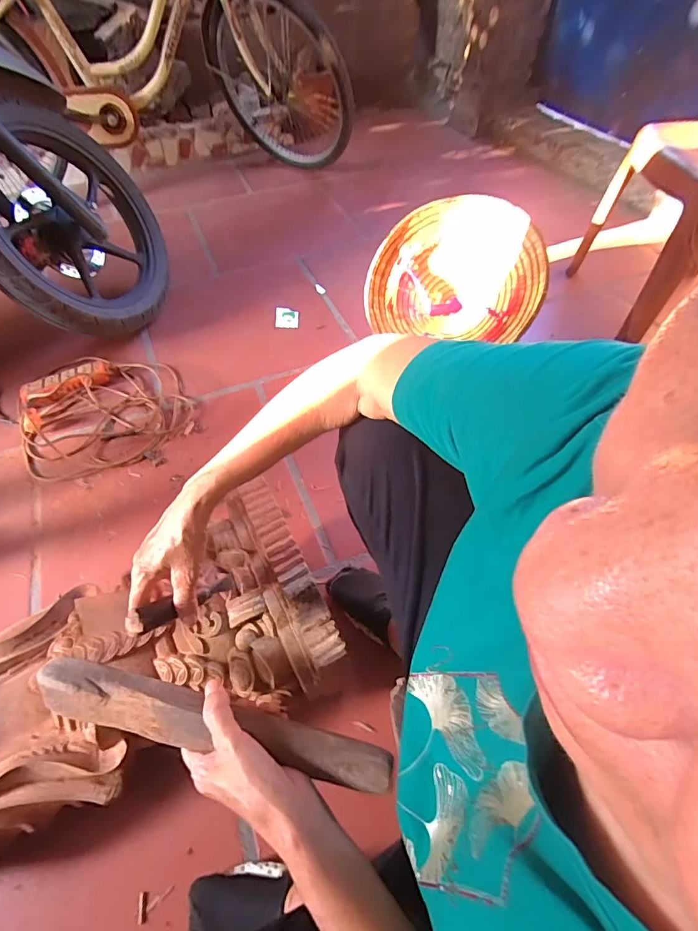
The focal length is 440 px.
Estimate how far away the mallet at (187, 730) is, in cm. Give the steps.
Edges: (36, 677), (392, 777)
Actual size ≈ 32.5 cm
Size in the image = √((392 - 36)² + (777 - 677)²) = 370 px
Distance from the camera = focal length · actual size / size in the image = 440 · 32.5 / 370 = 38.6 cm
